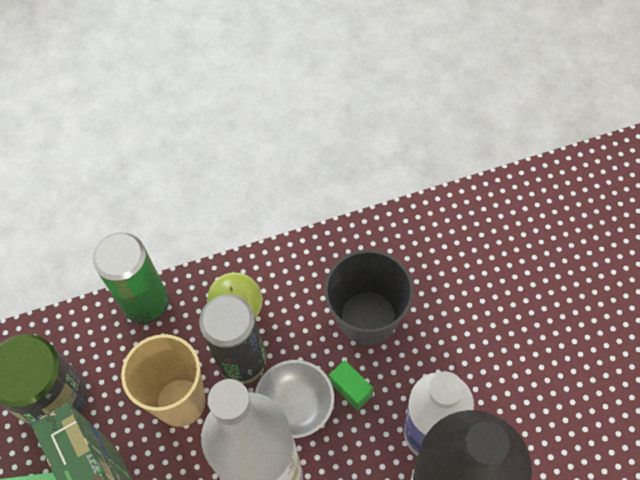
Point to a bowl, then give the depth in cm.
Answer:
[299,394], 96.3 cm

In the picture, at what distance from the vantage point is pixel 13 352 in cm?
88.4

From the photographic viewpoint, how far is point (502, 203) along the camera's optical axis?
1057mm

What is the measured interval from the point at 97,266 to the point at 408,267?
348 millimetres

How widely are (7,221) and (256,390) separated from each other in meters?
1.243

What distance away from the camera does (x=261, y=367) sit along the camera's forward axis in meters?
0.962

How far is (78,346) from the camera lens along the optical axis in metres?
1.001

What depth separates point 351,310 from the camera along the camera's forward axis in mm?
1002

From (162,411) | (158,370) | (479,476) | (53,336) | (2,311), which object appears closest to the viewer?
(479,476)

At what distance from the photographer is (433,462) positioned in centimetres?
68.2

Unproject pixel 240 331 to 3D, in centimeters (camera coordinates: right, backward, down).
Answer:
(-7.6, -85.9, 8.7)

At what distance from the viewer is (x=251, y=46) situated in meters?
2.182

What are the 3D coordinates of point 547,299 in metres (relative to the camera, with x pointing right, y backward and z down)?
(0.253, -1.003, 0.066)

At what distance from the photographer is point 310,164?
2.033 m

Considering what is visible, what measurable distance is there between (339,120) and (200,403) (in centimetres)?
124.6

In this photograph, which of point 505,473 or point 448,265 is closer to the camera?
point 505,473

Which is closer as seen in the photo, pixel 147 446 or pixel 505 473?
pixel 505 473

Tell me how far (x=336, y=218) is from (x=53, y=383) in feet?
1.219

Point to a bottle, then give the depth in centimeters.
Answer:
[434, 405], 81.0 centimeters
